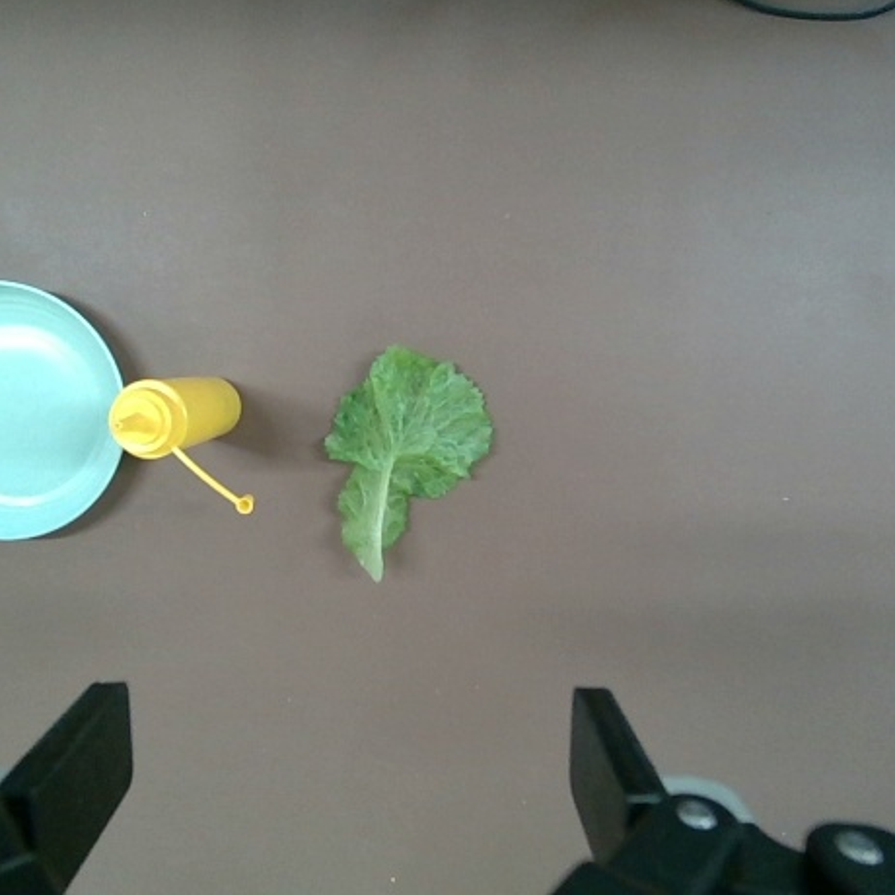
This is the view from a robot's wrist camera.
Exchanging the green lettuce leaf with the yellow squeeze bottle @ 158,417, does the yellow squeeze bottle @ 158,417 travel toward the image's right or left side?
right
For someone opposite the camera, to bring the green lettuce leaf closer to the yellow squeeze bottle @ 158,417, should I say move it to your left or right?
right
